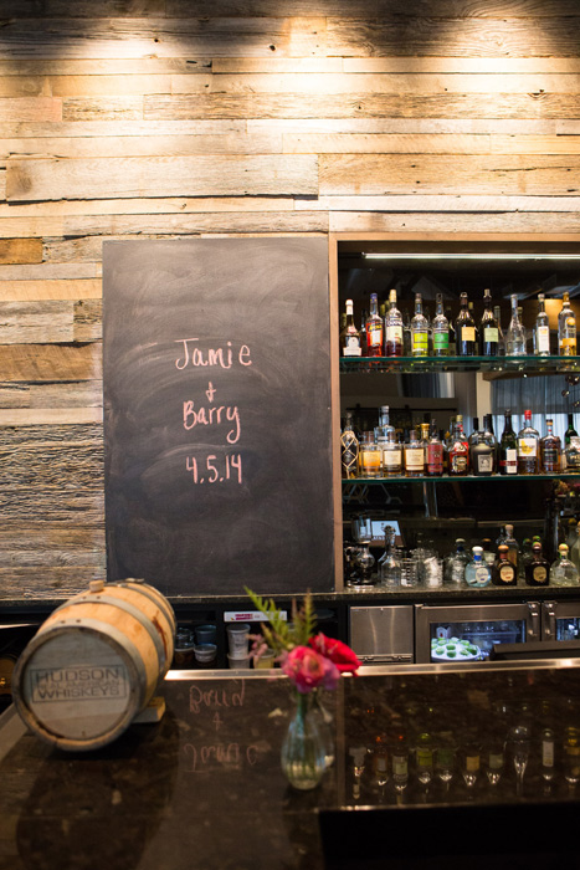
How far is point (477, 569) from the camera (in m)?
2.814
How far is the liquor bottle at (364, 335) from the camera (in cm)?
296.7
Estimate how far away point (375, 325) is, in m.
2.895
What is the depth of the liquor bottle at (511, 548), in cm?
291.4
